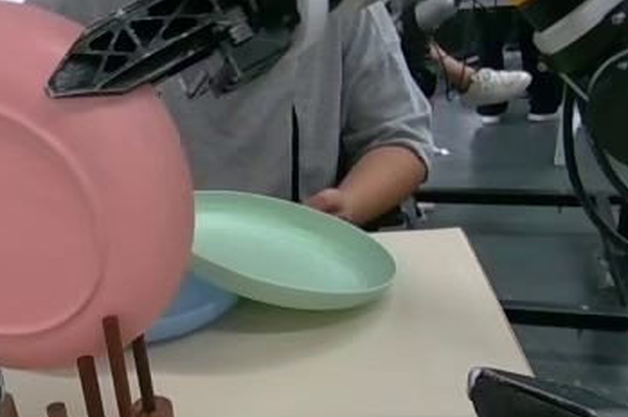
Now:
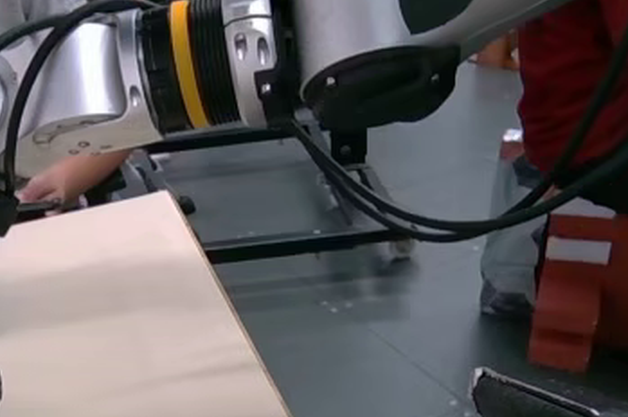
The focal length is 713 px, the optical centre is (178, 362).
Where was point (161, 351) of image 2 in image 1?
[436, 363]
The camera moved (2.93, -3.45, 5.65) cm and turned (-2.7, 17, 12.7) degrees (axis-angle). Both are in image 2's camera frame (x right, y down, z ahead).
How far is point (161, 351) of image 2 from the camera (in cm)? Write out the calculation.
Same point in image 1: (436, 363)
Lens distortion: small
Without the rotation = (436, 363) rotated by (2.7, -17, -12.7) degrees = (207, 299)
Disparity in y = 299 - 351 = -52 px
Pixels from centre = 299 - 362 = -63 px
Depth = (focal length * move down - pixels from centre * move ahead) / disparity = (713 * (-3.45) - (-63) * 5.65) / (-52) = (-2459.85 - (-355.95)) / (-52) = -2103.9 / (-52) = 40.5 cm
